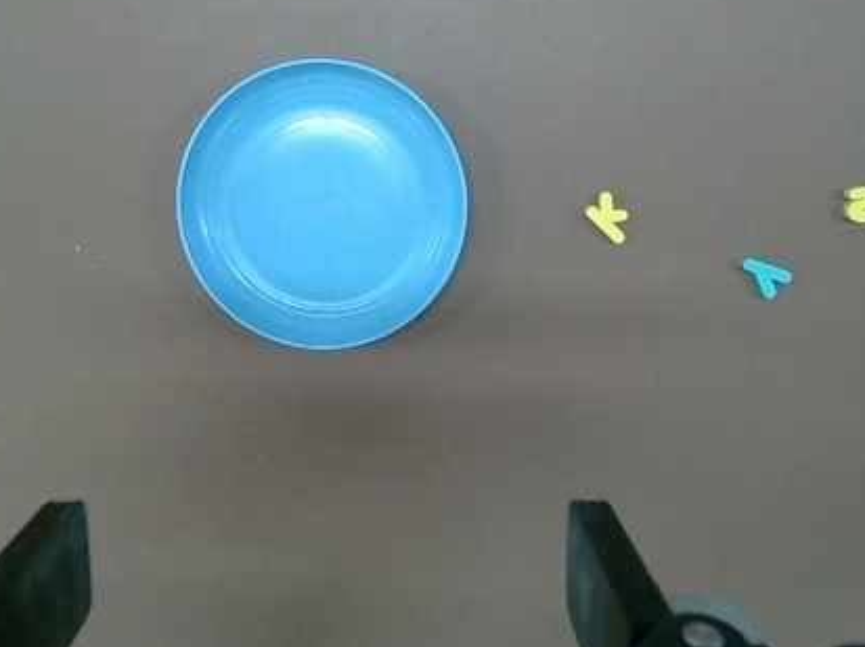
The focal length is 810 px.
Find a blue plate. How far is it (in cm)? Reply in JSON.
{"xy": [323, 204], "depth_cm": 56.7}
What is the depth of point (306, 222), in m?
0.568
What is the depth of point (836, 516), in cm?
57.9
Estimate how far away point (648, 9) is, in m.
0.548
